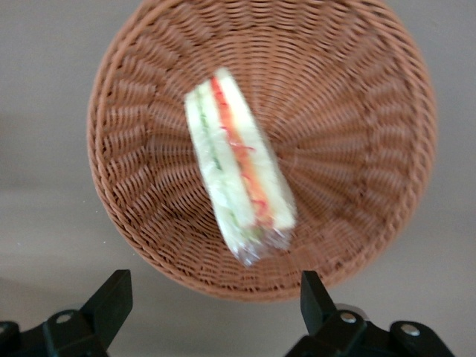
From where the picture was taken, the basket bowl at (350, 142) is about 27.9 centimetres away.
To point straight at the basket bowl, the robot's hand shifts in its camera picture up.
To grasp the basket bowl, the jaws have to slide right.
